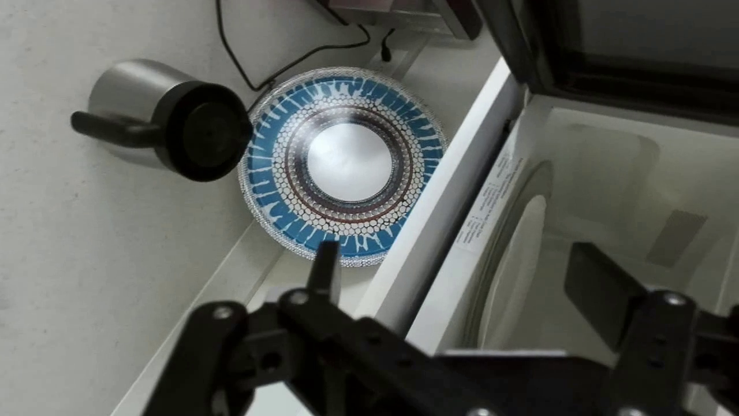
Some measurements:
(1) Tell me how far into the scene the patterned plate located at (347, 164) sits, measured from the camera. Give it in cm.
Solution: 84.7 centimeters.
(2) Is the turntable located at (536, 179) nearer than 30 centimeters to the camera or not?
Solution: Nope.
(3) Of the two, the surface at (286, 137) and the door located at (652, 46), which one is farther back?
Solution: The surface at (286, 137).
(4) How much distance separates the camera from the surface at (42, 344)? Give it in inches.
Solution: 24.8 inches.
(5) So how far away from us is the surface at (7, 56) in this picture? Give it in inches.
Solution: 19.8 inches.
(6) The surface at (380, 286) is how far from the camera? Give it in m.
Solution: 0.363 meters.
